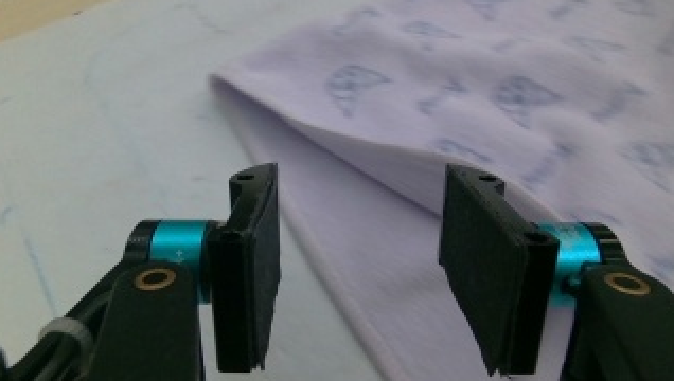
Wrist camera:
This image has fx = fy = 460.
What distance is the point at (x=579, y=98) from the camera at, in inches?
around 8.1 in
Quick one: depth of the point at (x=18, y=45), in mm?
around 243 mm
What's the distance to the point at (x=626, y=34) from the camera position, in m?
around 0.235 m
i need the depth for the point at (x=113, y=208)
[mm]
around 191 mm
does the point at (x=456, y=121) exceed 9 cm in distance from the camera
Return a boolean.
true
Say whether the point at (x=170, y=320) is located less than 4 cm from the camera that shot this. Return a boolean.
false
